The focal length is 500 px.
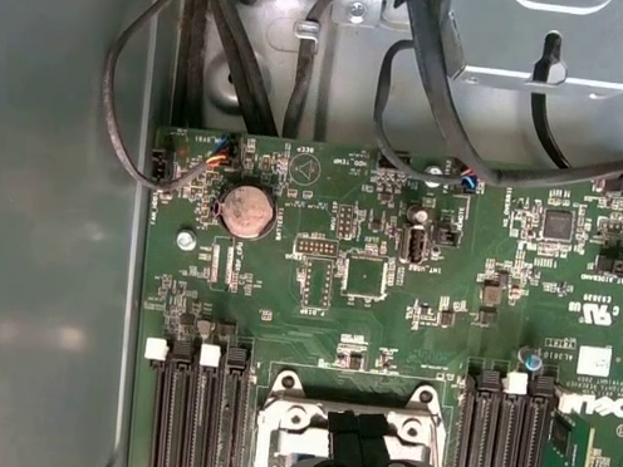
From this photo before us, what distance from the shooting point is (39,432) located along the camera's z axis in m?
0.143

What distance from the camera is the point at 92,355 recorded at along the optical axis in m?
0.171

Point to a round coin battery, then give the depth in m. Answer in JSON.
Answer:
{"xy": [246, 207], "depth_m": 0.192}

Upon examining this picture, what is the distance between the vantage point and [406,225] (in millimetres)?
192

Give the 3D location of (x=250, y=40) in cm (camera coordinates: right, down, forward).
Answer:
(-2.6, -8.2, 21.3)

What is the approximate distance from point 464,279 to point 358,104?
0.084 m

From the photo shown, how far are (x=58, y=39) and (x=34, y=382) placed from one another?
0.093 m

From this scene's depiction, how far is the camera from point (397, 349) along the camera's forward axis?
0.198 m

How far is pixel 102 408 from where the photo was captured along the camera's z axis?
0.183 m

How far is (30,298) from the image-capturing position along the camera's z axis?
132mm

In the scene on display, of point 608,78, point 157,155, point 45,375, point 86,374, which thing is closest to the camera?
point 608,78

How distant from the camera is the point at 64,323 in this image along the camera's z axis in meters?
0.151

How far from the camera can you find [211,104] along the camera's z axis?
214 mm

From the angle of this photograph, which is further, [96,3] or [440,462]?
[440,462]

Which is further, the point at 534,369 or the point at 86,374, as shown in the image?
the point at 534,369

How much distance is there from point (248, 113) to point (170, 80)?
0.117ft

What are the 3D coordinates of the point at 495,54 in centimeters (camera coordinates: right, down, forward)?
(4.2, -4.1, 11.2)

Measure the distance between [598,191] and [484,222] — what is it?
1.85 inches
